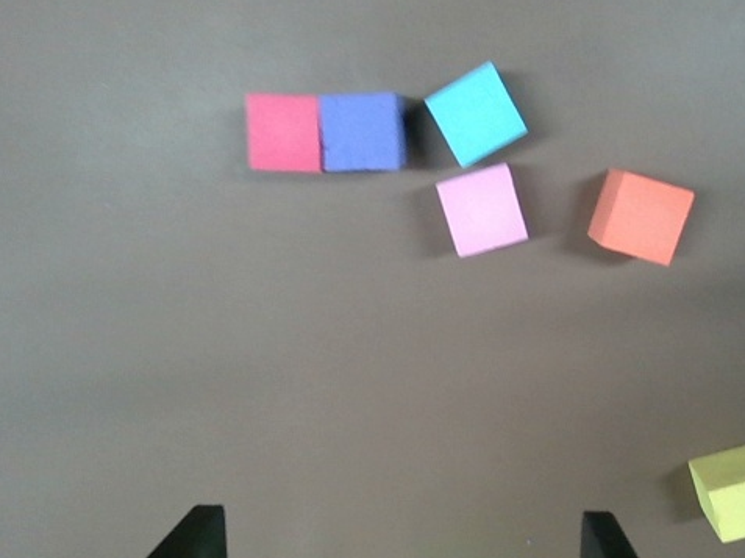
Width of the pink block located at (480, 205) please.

5.9 cm

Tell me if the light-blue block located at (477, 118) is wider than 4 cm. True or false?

true

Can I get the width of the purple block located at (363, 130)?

6.5 cm

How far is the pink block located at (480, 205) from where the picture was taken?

49.5 cm

